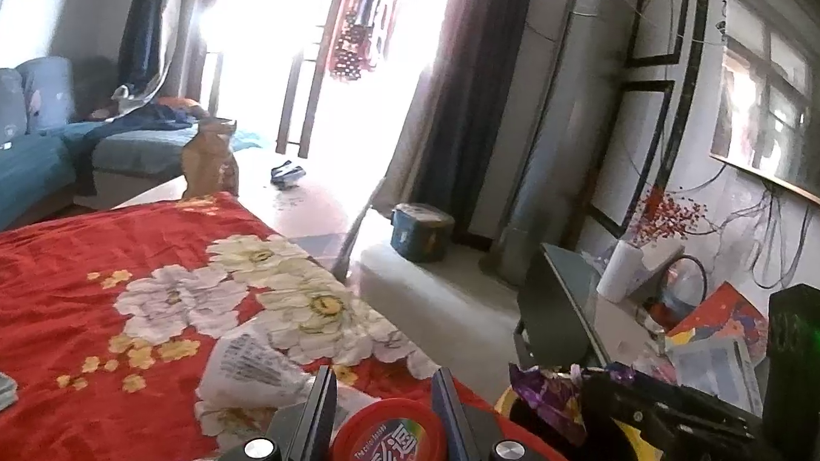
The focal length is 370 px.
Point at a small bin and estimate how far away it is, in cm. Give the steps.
Pixel: (422, 229)
Opposite edges: (392, 232), (450, 234)
Apparent size = sqrt((450 - 392)^2 + (234 - 232)^2) = 58 px
True size: about 31.5 cm
Distance from the camera = focal length * true size / apparent size = 370 * 31.5 / 58 = 200.9 cm
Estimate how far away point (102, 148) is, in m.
1.439
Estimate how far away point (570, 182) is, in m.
1.736
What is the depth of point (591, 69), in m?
1.422
